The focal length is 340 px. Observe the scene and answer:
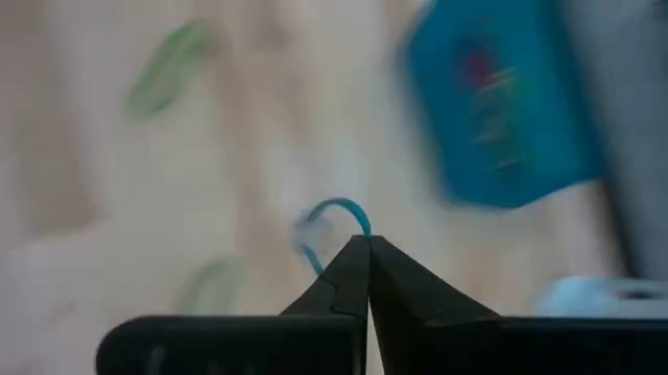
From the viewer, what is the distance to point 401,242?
0.295 metres

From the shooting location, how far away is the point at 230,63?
0.261 metres

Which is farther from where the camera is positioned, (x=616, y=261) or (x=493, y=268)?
(x=616, y=261)

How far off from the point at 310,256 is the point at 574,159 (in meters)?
0.261

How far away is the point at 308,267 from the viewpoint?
0.873 ft

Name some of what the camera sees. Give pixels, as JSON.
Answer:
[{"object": "thin blue band", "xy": [339, 208]}]

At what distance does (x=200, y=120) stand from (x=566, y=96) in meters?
0.319

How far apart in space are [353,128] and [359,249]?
0.688 feet

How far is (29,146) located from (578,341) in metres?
0.288

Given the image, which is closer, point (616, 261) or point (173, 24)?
point (173, 24)

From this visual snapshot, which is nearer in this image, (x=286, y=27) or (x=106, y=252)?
(x=106, y=252)

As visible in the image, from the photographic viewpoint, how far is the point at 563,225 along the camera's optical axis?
1.183 feet

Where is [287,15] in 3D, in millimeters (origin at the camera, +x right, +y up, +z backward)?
(-39, 147, -281)

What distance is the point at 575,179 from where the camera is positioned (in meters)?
0.283

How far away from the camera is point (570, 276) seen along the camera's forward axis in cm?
35.6

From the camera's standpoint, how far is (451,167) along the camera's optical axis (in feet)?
1.000

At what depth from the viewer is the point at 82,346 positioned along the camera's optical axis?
8.39 inches

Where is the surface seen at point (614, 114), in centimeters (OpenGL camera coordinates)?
(34.0, 9.3, -40.6)
